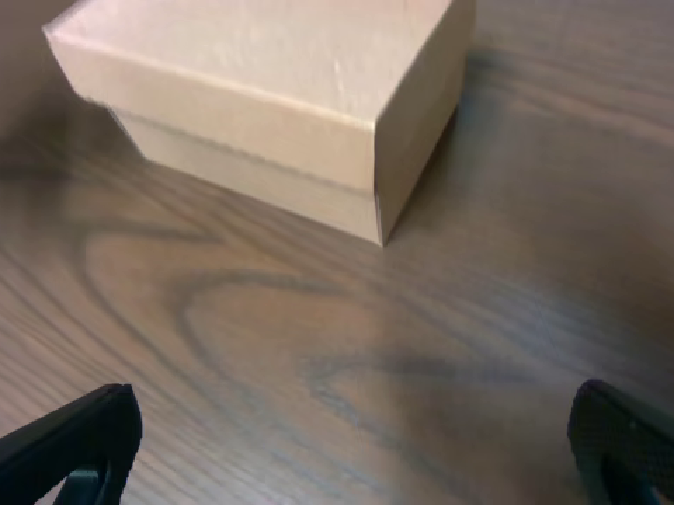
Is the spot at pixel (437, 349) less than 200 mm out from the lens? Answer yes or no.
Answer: No
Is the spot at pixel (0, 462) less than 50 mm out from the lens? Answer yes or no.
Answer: No
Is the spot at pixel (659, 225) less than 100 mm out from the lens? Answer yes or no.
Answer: No
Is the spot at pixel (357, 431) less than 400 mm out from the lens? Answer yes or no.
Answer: Yes
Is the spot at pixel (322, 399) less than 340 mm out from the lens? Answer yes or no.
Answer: Yes
